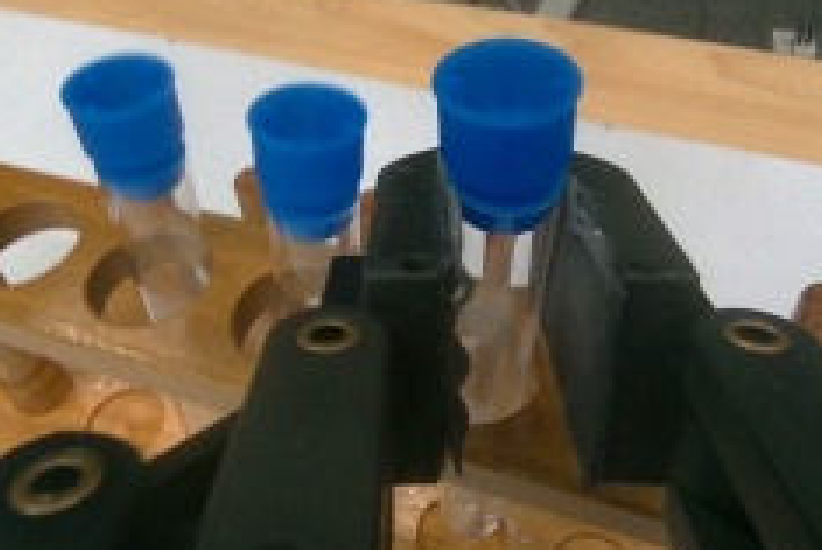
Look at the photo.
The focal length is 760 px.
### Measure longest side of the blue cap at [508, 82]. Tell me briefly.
About 1.9 cm, I think.

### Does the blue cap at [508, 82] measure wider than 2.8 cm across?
No

